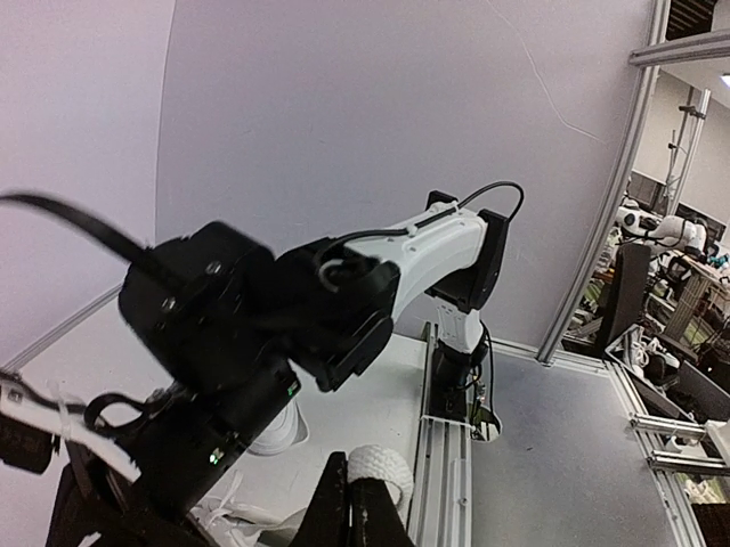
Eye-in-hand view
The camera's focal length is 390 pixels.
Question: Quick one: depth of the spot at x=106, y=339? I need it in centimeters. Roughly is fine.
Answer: 65 cm

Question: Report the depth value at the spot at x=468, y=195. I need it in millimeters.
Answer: 783 mm

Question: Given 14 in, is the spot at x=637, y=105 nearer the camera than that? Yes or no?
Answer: no

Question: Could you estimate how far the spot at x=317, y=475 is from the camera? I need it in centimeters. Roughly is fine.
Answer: 51 cm

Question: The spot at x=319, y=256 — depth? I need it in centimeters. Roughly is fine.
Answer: 24 cm

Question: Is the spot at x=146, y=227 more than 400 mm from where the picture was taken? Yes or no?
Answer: yes

